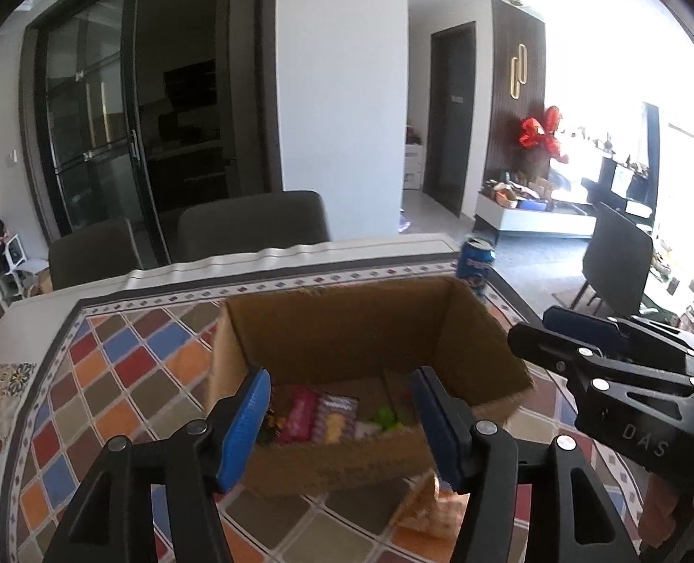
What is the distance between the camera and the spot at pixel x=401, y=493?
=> ~23 cm
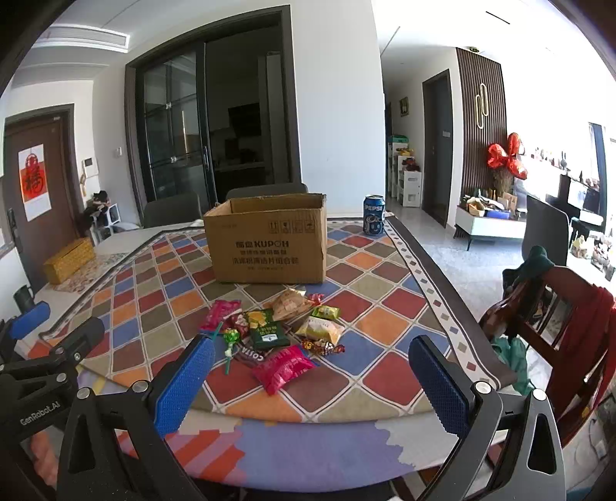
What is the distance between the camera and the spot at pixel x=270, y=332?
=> ~32 cm
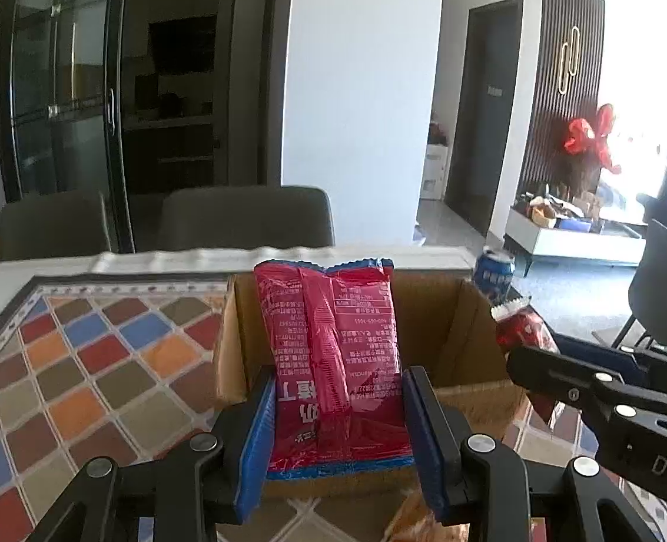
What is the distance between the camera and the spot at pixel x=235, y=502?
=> ~6 cm
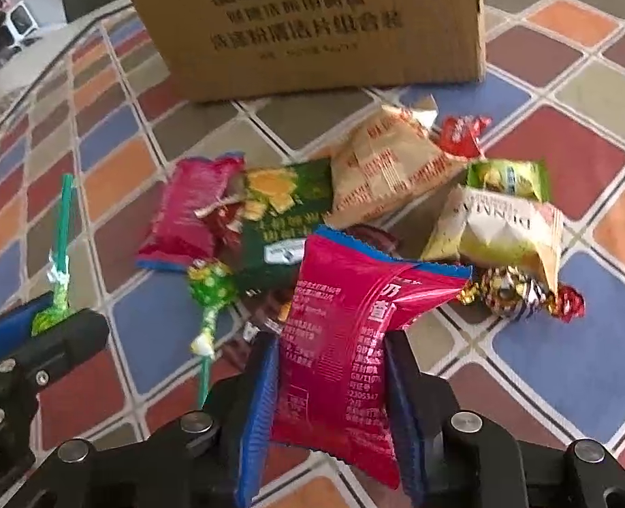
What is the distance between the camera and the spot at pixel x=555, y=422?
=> ~13 cm
